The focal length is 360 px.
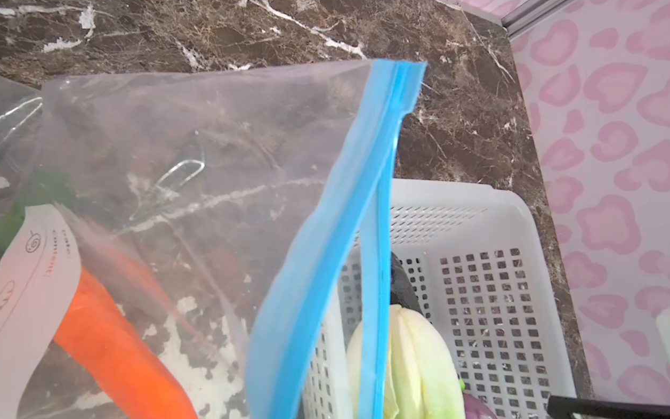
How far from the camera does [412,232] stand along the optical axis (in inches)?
14.68

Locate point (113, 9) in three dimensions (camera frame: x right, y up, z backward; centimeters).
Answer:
(-18.7, 15.8, -27.6)

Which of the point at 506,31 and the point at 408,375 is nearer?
the point at 408,375

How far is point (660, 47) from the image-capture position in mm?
634

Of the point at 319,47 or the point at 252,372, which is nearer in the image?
the point at 252,372

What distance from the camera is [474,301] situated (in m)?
0.411

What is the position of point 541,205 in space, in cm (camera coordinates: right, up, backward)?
(32.6, 0.5, -65.5)

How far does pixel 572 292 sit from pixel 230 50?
69.9 cm

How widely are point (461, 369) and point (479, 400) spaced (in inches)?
1.33

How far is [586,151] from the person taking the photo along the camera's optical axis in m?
0.703

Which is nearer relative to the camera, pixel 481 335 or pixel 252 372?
pixel 252 372

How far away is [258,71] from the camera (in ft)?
1.148

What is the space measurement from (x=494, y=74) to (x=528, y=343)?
0.435 metres

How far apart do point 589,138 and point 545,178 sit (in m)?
0.087

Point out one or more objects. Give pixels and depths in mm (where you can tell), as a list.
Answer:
- bag [194, 148]
- basket [464, 198]: 336 mm

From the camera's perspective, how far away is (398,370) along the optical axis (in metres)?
0.284

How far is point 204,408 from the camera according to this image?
253 mm

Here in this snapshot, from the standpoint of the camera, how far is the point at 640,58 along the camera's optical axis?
650 mm
